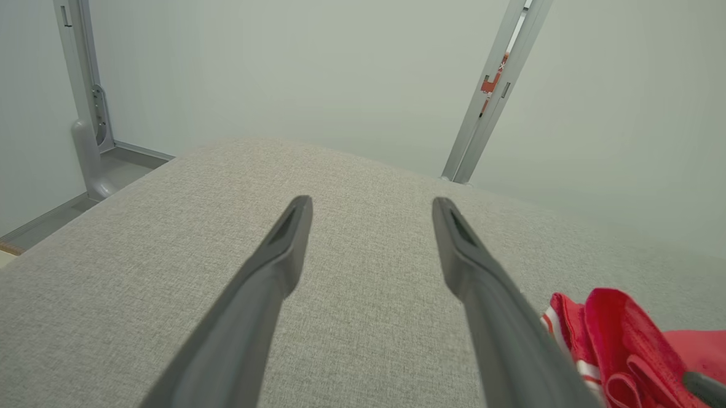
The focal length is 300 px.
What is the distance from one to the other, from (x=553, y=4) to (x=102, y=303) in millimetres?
818

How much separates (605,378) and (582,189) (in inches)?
27.73

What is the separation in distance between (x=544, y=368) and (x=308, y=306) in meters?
0.195

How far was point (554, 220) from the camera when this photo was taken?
0.437 m

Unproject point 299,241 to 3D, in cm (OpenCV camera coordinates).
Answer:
(-1.9, 1.1, 8.9)

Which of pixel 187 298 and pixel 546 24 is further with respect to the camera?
pixel 546 24

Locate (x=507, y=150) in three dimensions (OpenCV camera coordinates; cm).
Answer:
(35.7, -13.2, 73.4)

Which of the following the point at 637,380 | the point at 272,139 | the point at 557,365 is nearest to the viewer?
the point at 557,365

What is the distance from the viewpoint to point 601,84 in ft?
2.052

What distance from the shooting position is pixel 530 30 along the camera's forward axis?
1.964 ft

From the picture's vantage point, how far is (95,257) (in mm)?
231

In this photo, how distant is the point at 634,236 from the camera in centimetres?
46.5

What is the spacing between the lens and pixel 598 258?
367 mm

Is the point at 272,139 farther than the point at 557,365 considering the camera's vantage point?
Yes

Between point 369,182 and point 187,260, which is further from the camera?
point 369,182

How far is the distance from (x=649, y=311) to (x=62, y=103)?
0.970m

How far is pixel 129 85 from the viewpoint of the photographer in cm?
78.8

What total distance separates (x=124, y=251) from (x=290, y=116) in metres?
0.594

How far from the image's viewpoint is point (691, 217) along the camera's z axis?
73.9cm

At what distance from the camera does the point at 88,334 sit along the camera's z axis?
0.604 ft

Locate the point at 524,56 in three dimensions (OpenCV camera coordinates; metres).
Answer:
(0.348, -0.319, 0.624)

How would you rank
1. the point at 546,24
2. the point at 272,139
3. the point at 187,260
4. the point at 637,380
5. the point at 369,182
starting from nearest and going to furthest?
1. the point at 637,380
2. the point at 187,260
3. the point at 369,182
4. the point at 272,139
5. the point at 546,24

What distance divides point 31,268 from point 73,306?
0.064 meters
